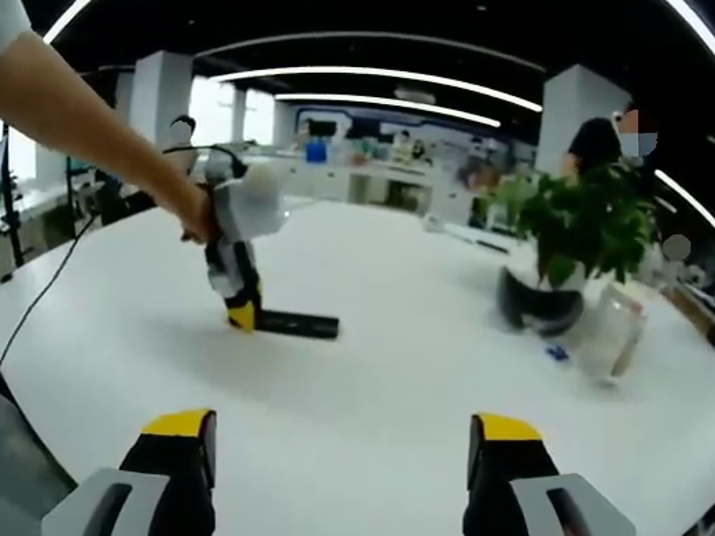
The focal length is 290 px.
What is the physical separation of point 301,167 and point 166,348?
2.634 m

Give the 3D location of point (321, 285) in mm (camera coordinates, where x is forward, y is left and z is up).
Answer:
(500, 62, -31)

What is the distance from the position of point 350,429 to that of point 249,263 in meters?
0.232

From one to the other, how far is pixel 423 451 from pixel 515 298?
0.312m

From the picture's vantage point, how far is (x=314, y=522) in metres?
0.152

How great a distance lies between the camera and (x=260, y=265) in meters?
0.544

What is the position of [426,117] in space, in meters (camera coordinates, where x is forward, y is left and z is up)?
(4.760, -1.297, 2.786)

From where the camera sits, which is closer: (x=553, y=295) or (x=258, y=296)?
(x=258, y=296)

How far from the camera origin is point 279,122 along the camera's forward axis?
16.508ft

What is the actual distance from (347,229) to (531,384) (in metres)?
0.629

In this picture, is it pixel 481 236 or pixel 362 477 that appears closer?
pixel 362 477

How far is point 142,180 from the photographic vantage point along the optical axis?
0.736ft

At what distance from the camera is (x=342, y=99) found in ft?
15.744

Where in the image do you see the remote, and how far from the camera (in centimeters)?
(297, 324), 37.0 centimeters

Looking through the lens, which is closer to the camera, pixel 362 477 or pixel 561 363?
pixel 362 477

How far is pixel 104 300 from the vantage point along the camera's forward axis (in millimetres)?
341

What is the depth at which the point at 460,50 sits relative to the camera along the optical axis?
277.5 centimetres

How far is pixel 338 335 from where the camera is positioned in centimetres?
37.9

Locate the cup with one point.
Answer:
[612, 328]

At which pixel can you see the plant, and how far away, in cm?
(585, 230), 37.8 cm
